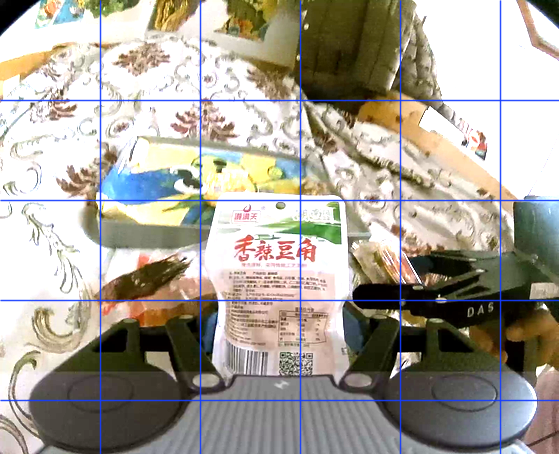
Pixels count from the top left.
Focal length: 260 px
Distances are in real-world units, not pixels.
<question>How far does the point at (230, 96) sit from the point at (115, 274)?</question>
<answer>58.1 cm</answer>
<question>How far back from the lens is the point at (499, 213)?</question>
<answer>40.6 cm</answer>
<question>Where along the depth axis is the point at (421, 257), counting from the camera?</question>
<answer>23.8 cm</answer>
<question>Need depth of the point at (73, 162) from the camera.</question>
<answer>27.5 cm</answer>
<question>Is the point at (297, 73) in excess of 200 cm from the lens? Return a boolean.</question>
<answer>false</answer>
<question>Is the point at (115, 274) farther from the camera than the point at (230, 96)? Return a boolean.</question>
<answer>false</answer>
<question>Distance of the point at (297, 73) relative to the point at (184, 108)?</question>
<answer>56.0 cm</answer>
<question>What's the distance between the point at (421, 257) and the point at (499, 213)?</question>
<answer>36.8 cm</answer>
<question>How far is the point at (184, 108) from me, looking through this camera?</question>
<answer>51.6 cm</answer>
